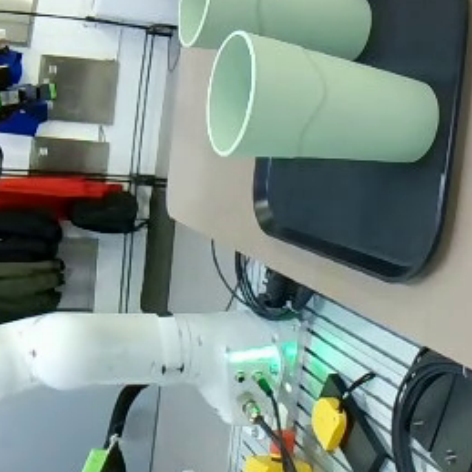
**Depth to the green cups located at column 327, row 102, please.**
The camera is 17.1 in from the green cups located at column 327, row 102.

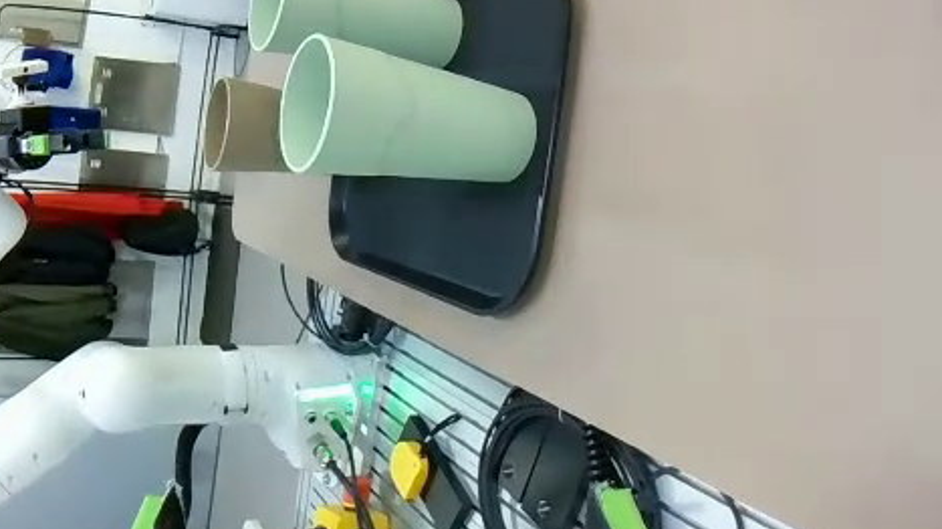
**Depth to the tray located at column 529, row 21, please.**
The camera is 19.3 in from the tray located at column 529, row 21.

